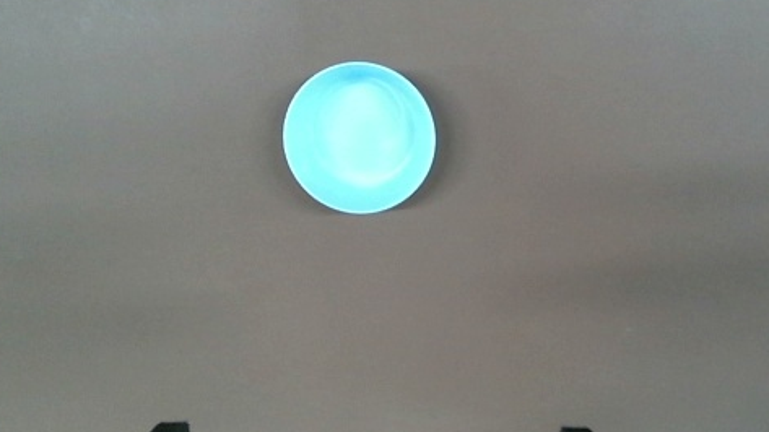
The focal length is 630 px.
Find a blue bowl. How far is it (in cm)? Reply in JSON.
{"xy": [358, 120], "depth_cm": 53.2}
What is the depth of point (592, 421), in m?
0.607
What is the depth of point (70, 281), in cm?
57.3
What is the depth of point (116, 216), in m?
0.557
